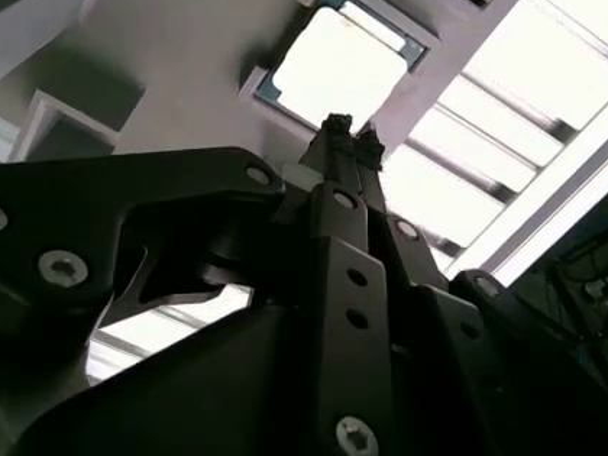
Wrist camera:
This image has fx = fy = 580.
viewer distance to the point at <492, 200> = 285 mm
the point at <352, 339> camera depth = 80 mm
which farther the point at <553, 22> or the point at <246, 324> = the point at <553, 22>
